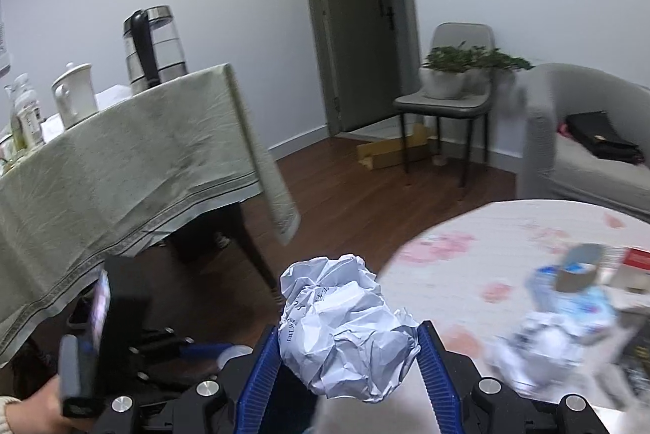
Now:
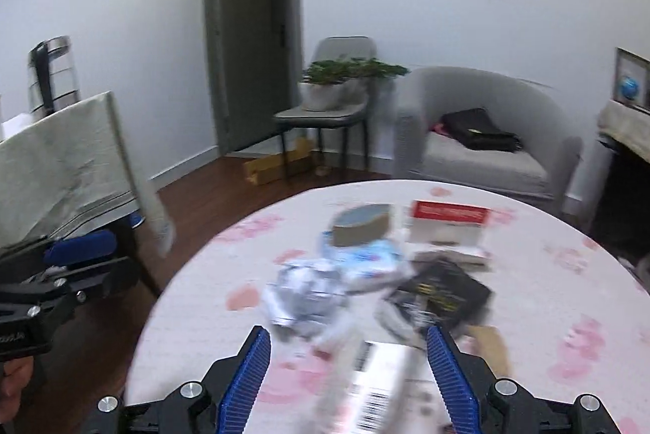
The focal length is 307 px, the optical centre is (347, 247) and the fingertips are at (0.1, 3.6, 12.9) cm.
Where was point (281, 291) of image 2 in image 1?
[531, 356]
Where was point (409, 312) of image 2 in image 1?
[633, 379]
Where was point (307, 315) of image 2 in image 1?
[550, 381]
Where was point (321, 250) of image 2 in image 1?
[534, 289]
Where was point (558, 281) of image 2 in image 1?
out of view
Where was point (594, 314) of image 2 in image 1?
out of view
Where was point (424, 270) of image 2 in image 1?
[639, 330]
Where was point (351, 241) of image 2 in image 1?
[572, 287]
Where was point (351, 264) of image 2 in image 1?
[577, 317]
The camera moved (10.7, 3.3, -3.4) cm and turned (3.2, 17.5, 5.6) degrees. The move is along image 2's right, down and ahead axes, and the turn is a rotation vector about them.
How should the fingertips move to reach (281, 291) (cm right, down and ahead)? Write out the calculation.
In image 1: (531, 356)
Lens distortion: too large to triangulate
Estimated depth ≈ 20.2 cm
Right of the camera = (x − centre x) × depth ÷ focal length = (281 − 347) × 20.2 ÷ 307 = -4.3 cm
Down from the camera = (y − centre y) × depth ÷ focal length = (291 − 247) × 20.2 ÷ 307 = 2.9 cm
Offset = (right, down, depth) − fingertips = (-4.3, 2.9, 20.2) − (0.1, 3.6, 12.9) = (-4.4, -0.7, 7.3) cm
Between the fingers? no
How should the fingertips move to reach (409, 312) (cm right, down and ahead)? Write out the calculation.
In image 1: (633, 379)
Lens distortion: too large to triangulate
Estimated depth ≈ 19.7 cm
Right of the camera ≈ 4.1 cm
Down from the camera ≈ 4.3 cm
Offset = (right, down, depth) − fingertips = (4.1, 4.3, 19.7) − (0.1, 3.6, 12.9) = (4.0, 0.7, 6.8) cm
Between the fingers? no
